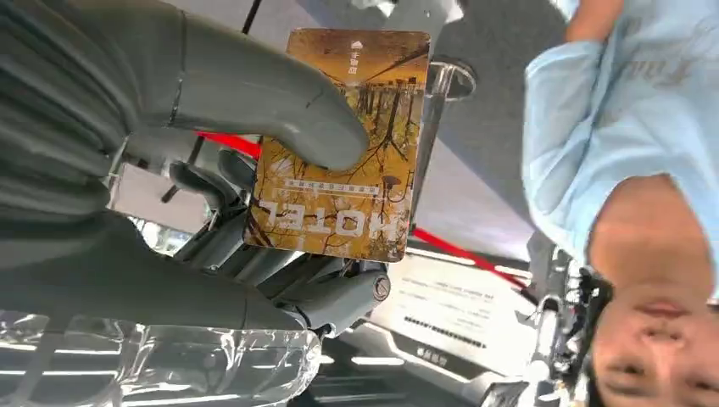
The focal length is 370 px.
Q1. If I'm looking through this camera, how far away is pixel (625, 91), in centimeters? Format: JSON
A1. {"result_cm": 54.5}

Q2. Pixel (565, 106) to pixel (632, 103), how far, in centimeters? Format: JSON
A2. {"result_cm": 8.9}

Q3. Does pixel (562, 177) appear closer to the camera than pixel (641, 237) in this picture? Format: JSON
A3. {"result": false}

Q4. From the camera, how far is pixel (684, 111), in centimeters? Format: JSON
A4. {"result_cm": 49.2}

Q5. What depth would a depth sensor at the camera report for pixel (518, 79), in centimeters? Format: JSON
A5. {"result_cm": 170.7}

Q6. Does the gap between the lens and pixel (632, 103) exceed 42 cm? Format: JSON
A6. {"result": true}

